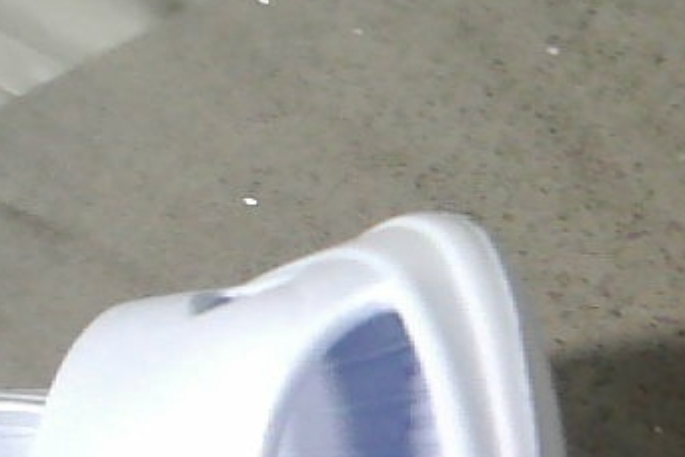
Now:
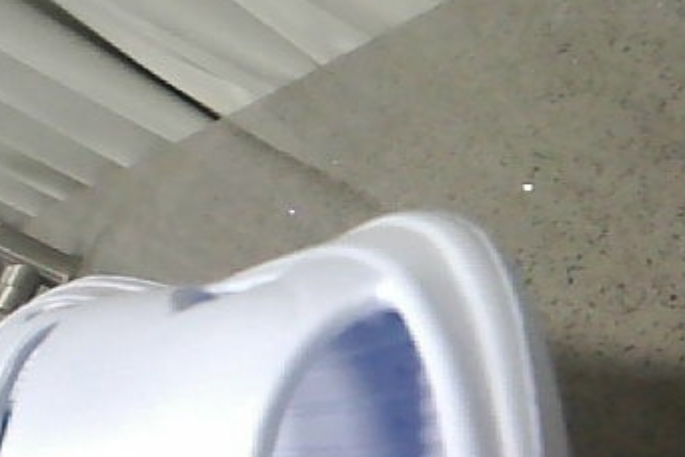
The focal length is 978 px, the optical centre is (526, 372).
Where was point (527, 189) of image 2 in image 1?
[249, 202]
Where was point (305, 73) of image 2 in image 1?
out of view
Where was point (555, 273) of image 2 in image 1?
hidden
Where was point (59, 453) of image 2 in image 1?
moved
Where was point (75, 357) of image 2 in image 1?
moved
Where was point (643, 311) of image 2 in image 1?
hidden
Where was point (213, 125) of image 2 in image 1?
out of view
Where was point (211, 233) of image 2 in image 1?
out of view
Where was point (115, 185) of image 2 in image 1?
out of view
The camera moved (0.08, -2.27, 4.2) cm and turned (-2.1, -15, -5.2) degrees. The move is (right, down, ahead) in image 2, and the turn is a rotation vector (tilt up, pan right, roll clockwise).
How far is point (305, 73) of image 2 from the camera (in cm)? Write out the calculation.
Same point in image 1: out of view, so can't triangulate
Depth by eye ≈ 79.8 cm
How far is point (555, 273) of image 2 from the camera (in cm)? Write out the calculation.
Same point in image 1: hidden, so can't triangulate
Depth by eye ≈ 42.2 cm
